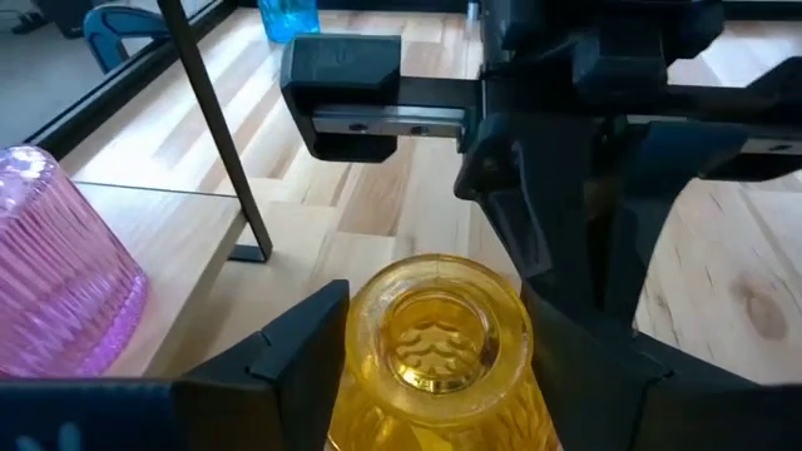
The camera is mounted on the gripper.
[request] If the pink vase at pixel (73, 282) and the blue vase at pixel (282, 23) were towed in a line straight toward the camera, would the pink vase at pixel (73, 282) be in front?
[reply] Yes
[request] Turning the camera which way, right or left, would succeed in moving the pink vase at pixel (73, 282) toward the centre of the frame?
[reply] Left
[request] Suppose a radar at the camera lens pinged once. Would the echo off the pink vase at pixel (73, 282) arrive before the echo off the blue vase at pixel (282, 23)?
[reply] Yes
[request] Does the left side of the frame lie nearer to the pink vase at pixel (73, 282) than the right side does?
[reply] Yes
